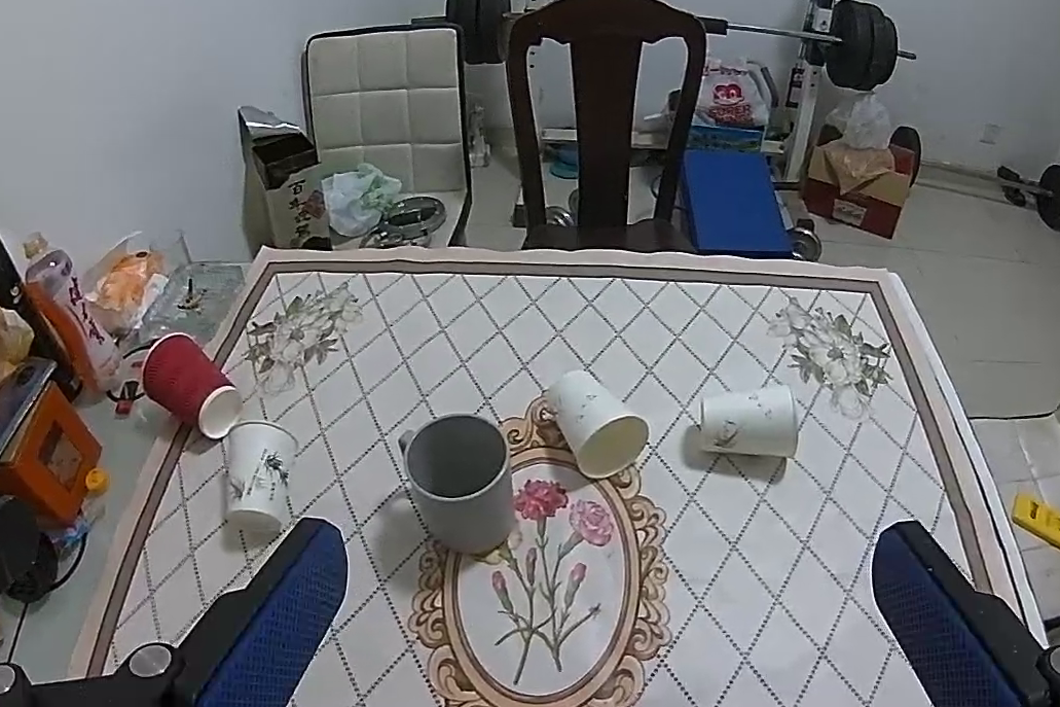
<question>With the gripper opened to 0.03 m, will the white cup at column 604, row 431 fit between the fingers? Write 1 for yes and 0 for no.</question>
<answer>0</answer>
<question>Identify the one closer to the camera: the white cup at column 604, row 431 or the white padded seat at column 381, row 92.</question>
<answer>The white cup is closer to the camera.</answer>
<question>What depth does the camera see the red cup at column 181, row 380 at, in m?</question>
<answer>It's 0.562 m away.</answer>
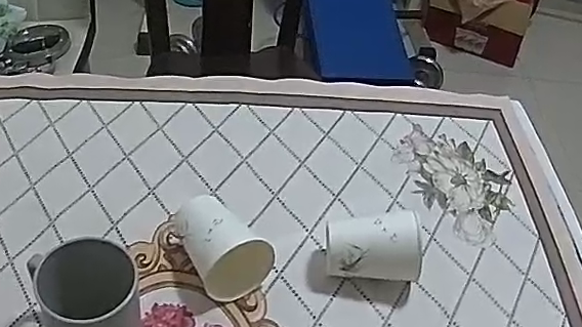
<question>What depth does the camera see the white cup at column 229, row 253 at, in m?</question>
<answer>It's 0.560 m away.</answer>
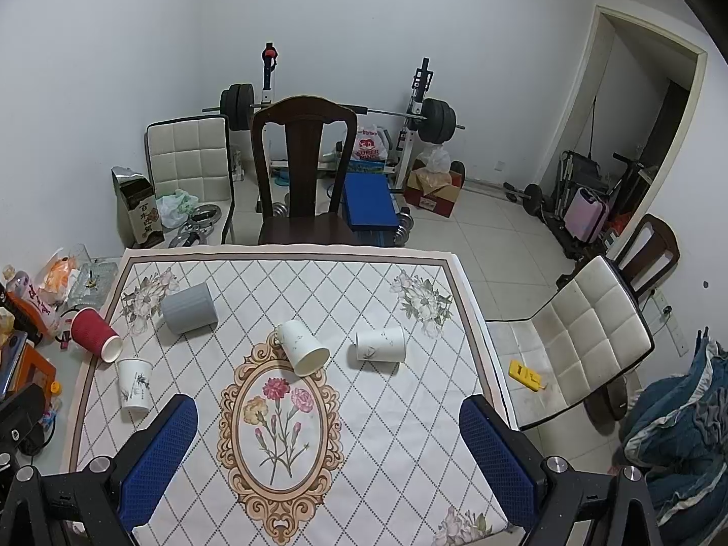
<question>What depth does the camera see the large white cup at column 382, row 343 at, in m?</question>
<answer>It's 0.565 m away.</answer>
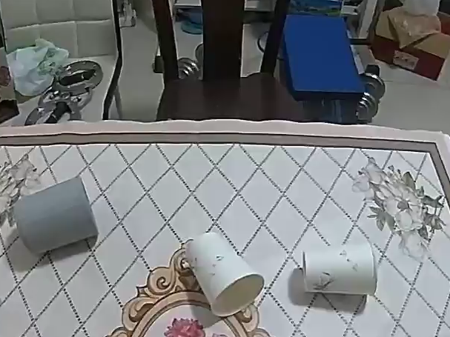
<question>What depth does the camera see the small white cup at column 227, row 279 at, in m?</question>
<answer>It's 0.524 m away.</answer>
